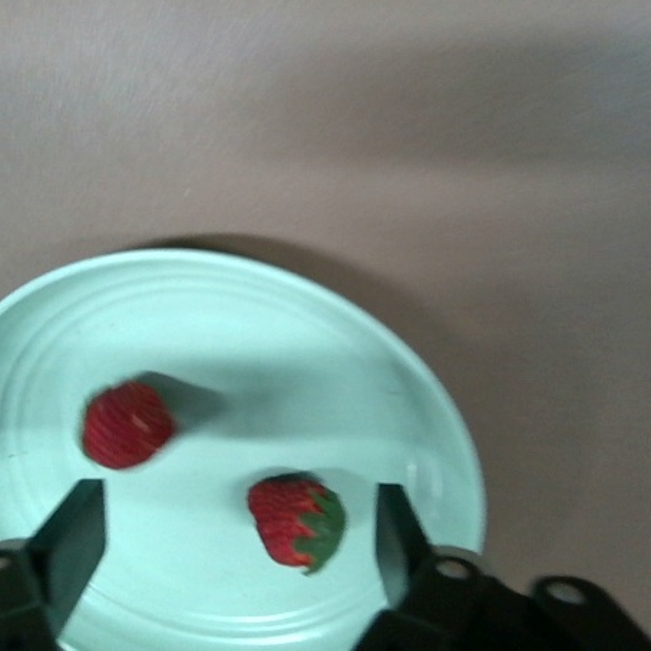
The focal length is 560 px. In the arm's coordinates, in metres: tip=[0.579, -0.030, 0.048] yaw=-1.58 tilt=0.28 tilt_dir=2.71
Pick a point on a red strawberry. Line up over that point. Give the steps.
Red strawberry: at (297, 514)
Going straight down, the gripper lands at: (261, 442)
Gap right in the image ≈ 0.015 m
Gap up in the image ≈ -0.014 m
Image right, in the arm's axes = (cos(yaw), sin(yaw)) = (cos(-1.58), sin(-1.58)) = (-0.009, -1.000)
Image up, in the arm's axes = (-sin(yaw), cos(yaw)) = (1.000, -0.009)
Move = gap right * image right + gap up * image up = 0.015 * (-0.009, -1.000) + (-0.014) * (1.000, -0.009) = (-0.014, -0.015) m
Goal = tip + move = (0.579, -0.030) + (-0.014, -0.015) = (0.565, -0.045) m
Distance to move = sqrt((-0.014)^2 + (-0.015)^2) = 0.021 m
Lined up before moving (within 0.02 m)? 0.021 >= 0.02, so no
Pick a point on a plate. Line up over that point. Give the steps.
Plate: at (326, 396)
Going straight down, the gripper lands at: (261, 442)
Gap right in the image ≈ 0.024 m
Gap up in the image ≈ 0.021 m
Image right, in the arm's axes = (cos(yaw), sin(yaw)) = (cos(-1.58), sin(-1.58)) = (-0.009, -1.000)
Image up, in the arm's axes = (-sin(yaw), cos(yaw)) = (1.000, -0.009)
Move = gap right * image right + gap up * image up = 0.024 * (-0.009, -1.000) + 0.021 * (1.000, -0.009) = (0.021, -0.024) m
Goal = tip + move = (0.579, -0.030) + (0.021, -0.024) = (0.600, -0.054) m
Distance to move = sqrt(0.021^2 + (-0.024)^2) = 0.032 m
Lined up before moving (within 0.02 m)? 0.032 >= 0.02, so no
